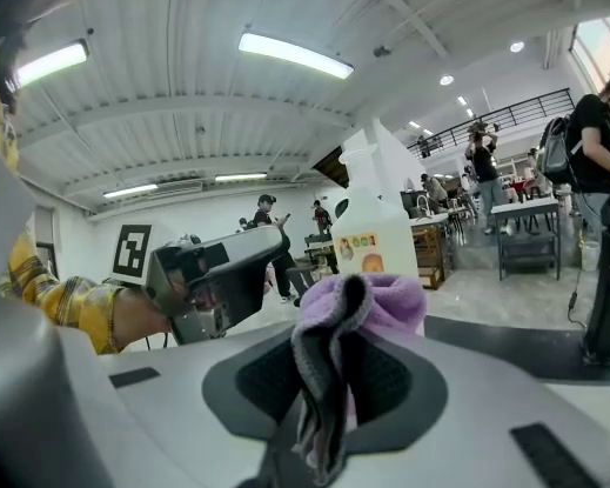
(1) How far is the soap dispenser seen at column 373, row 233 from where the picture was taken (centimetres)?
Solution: Approx. 21.1 centimetres
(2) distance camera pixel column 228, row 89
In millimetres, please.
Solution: Approx. 1686 millimetres
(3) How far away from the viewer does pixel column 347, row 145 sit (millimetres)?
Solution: Approx. 3241 millimetres
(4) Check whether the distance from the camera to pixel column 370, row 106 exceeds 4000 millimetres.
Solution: No
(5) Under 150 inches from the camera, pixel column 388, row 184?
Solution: Yes
